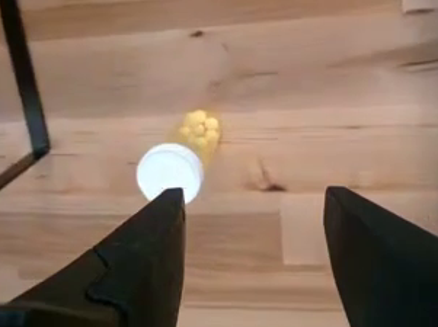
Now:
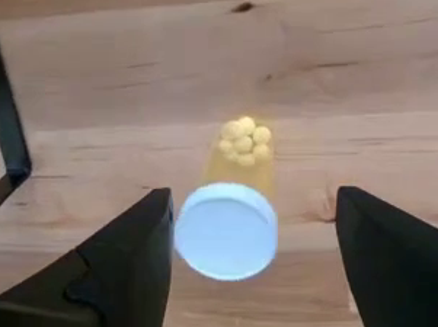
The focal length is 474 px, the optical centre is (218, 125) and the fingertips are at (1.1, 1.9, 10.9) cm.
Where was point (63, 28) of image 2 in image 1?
[75, 47]
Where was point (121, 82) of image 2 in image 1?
[114, 85]
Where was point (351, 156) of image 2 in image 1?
[274, 140]
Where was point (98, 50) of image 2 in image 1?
[98, 62]
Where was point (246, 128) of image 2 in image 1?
[200, 118]
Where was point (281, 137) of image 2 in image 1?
[225, 126]
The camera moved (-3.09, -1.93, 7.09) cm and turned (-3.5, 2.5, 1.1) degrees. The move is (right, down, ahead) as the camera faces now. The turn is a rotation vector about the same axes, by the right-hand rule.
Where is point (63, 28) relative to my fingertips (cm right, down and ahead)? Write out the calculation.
In image 1: (75, 47)
Lens distortion: small
With the camera's turn undone = (75, 47) rotated by (3.5, -2.5, -1.1) degrees = (48, 19)
Parallax in x = 48 - 63 = -15 px
Pixels from centre = 48 - 218 = -170 px
Depth = (focal length * move right - pixels from centre * move ahead) / parallax = (474 * (-3.09) - (-170) * 7.09) / (-15) = (-1464.66 - (-1205.3)) / (-15) = -259.36 / (-15) = 17.3 cm
Right of the camera = (x - centre x) * depth / focal length = (63 - 218) * 17.3 / 474 = -5.7 cm
Down from the camera = (y - centre y) * depth / focal length = (28 - 125) * 17.3 / 474 = -3.5 cm
Offset = (right, down, depth) - fingertips = (-5.7, -3.5, 17.3) - (1.1, 1.9, 10.9) = (-6.8, -5.4, 6.4) cm
Between the fingers? no
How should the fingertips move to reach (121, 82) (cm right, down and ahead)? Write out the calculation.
In image 1: (114, 85)
Lens distortion: small
With the camera's turn undone = (114, 85) rotated by (3.5, -2.5, -1.1) degrees = (90, 57)
Parallax in x = 90 - 121 = -31 px
Pixels from centre = 90 - 218 = -128 px
Depth = (focal length * move right - pixels from centre * move ahead) / parallax = (474 * (-3.09) - (-128) * 7.09) / (-31) = (-1464.66 - (-907.52)) / (-31) = -557.14 / (-31) = 18.0 cm
Right of the camera = (x - centre x) * depth / focal length = (121 - 218) * 18.0 / 474 = -3.7 cm
Down from the camera = (y - centre y) * depth / focal length = (82 - 125) * 18.0 / 474 = -1.6 cm
Offset = (right, down, depth) - fingertips = (-3.7, -1.6, 18.0) - (1.1, 1.9, 10.9) = (-4.8, -3.5, 7.1) cm
Between the fingers? no
